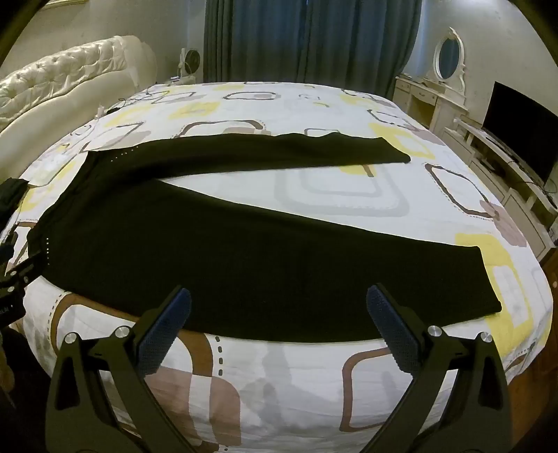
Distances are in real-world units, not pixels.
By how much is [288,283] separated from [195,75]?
9.788 feet

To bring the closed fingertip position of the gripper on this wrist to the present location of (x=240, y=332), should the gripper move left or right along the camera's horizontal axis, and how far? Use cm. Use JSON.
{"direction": "left", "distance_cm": 3.6}

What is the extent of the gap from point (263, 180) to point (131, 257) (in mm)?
238

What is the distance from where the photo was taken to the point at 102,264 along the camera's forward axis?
0.669 feet

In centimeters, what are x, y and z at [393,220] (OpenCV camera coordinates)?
(18.0, -0.7, 30.2)

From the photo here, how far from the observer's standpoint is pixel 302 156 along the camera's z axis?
1.388 ft

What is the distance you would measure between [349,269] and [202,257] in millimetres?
169

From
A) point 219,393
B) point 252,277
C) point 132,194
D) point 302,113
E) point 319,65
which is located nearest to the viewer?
point 219,393

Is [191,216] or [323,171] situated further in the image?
[323,171]

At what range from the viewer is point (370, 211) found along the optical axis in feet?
1.027

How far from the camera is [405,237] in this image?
27.4 centimetres

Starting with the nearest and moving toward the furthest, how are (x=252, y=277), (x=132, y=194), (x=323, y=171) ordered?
(x=252, y=277)
(x=132, y=194)
(x=323, y=171)

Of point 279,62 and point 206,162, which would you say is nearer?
point 206,162

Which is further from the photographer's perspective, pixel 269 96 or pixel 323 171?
pixel 269 96

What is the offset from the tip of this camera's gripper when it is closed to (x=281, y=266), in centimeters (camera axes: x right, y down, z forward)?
(0.2, 1.0, 10.2)

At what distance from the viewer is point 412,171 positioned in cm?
43.4

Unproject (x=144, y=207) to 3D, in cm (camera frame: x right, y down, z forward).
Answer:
(-20.6, -2.6, 28.1)

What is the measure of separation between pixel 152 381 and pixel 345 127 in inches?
28.81

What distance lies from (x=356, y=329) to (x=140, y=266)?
0.818 feet

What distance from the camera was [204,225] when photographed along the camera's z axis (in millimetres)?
266

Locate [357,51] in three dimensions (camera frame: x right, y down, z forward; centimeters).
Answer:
(108.3, -236.5, 205.8)

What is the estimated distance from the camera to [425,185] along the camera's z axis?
394 millimetres

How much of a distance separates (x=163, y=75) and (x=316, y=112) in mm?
2136

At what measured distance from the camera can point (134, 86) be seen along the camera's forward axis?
1.064 m

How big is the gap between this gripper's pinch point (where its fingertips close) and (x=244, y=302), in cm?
8.8

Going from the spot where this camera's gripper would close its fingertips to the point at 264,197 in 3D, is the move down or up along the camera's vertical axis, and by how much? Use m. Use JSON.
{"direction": "up", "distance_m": 0.077}

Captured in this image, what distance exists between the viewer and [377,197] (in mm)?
342
